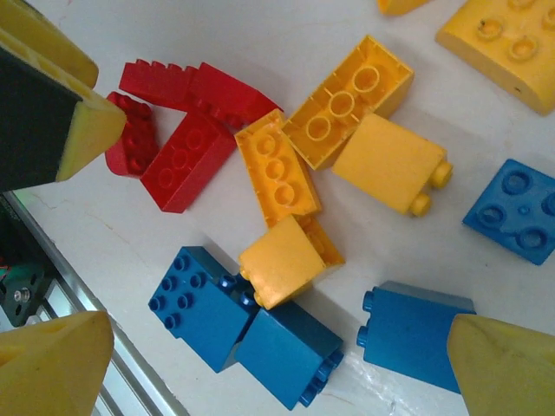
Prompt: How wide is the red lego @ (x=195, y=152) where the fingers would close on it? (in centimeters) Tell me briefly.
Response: The red lego @ (x=195, y=152) is approximately 3.6 centimeters in width.

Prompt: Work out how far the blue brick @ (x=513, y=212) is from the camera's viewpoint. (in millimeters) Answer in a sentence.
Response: In camera coordinates, the blue brick @ (x=513, y=212) has a depth of 134 millimeters.

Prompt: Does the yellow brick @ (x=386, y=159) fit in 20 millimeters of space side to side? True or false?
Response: False.

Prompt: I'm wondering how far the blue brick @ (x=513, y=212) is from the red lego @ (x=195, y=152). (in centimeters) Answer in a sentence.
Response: The actual distance between the red lego @ (x=195, y=152) and the blue brick @ (x=513, y=212) is close to 16.6 centimeters.

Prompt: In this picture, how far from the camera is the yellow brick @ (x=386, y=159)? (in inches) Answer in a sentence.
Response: The distance from the camera to the yellow brick @ (x=386, y=159) is 5.8 inches.

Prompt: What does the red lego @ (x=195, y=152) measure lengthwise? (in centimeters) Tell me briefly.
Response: At its longest, the red lego @ (x=195, y=152) measures roughly 6.6 centimeters.

